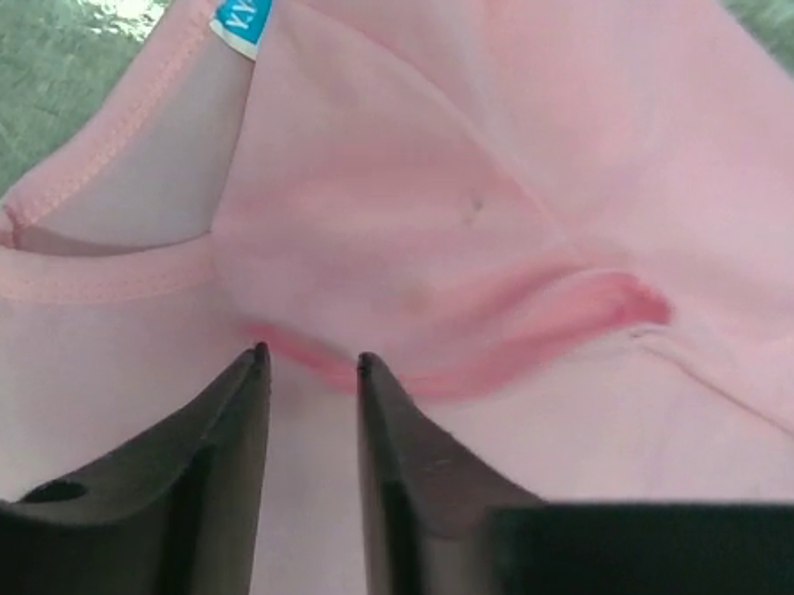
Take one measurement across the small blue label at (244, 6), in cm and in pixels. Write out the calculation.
Actual size ~ 1.2 cm
Edges: (226, 1), (267, 14)
Size in the image = sqrt((267 - 226)**2 + (14 - 1)**2) = 43 px
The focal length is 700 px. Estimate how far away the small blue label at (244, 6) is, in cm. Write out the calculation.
Depth = focal length * actual size / size in the image = 700 * 1.2 / 43 = 19.5 cm
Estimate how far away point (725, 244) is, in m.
0.263
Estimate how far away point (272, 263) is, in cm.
21.4
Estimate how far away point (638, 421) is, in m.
0.278
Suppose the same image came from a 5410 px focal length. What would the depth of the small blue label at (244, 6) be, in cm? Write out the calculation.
Depth = focal length * actual size / size in the image = 5410 * 1.2 / 43 = 151.0 cm
